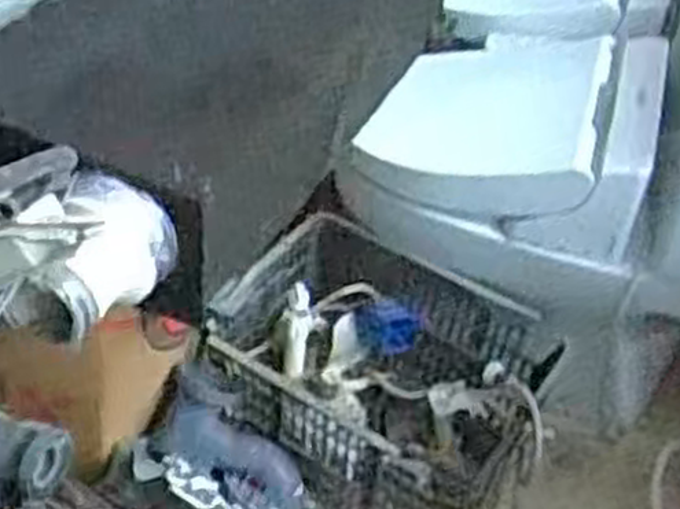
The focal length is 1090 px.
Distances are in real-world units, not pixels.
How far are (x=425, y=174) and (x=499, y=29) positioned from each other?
0.411m

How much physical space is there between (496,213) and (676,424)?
55.8cm

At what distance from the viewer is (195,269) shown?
1.427 meters

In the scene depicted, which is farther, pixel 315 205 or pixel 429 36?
pixel 429 36

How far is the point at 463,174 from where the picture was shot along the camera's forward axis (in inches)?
68.08

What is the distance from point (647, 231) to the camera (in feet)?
5.573

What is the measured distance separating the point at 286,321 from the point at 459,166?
0.395 metres

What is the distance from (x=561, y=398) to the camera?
192.3 cm

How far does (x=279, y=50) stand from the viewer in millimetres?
1655

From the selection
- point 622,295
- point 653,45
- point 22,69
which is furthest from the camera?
point 653,45

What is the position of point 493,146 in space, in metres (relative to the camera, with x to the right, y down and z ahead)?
(0.239, -0.169, 1.740)

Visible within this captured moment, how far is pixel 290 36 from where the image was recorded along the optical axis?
168.7cm

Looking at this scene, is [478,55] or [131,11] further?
[478,55]

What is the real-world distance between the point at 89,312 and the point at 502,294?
2.507 ft

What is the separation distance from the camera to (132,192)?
1321 millimetres

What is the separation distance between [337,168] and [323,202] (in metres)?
0.071

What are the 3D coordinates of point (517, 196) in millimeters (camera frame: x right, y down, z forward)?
(273, -89, 1721)

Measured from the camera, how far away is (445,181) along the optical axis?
1.741m

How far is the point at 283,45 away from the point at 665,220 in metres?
0.628

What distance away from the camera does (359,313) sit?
6.102ft

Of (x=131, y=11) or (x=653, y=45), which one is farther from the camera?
(x=653, y=45)

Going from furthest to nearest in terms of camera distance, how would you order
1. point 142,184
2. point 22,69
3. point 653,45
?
point 653,45, point 22,69, point 142,184

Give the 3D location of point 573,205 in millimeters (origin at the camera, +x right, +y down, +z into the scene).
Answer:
(351, -74, 1688)
